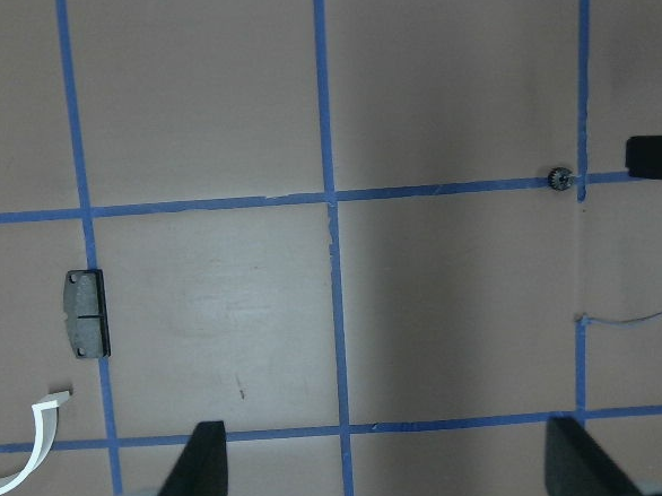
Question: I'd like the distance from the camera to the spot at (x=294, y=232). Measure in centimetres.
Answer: It's roughly 45.6 cm from the lens.

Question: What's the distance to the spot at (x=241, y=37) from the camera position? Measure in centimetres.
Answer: Its depth is about 43.4 cm.

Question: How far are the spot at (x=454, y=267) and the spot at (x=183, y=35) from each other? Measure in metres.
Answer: That's roughly 0.303 m.

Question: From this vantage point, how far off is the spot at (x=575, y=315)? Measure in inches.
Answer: Depth: 18.4 in.

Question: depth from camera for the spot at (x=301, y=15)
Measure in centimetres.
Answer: Estimated at 43.1 cm.

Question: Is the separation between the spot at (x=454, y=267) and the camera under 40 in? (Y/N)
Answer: Y.

